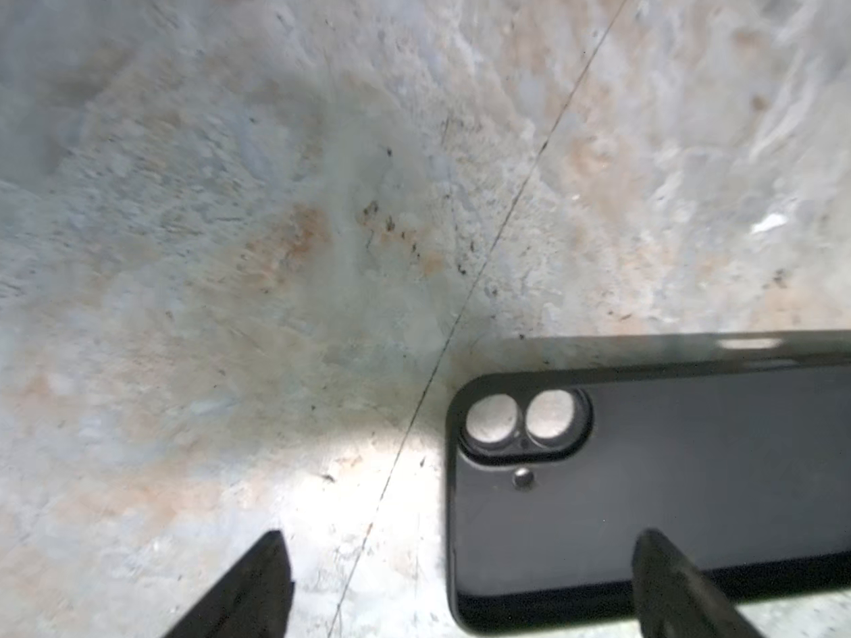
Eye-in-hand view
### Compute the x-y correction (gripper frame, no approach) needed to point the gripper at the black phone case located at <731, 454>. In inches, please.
3.5 in right; 0.8 in down

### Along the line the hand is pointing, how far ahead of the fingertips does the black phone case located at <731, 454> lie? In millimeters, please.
46 mm

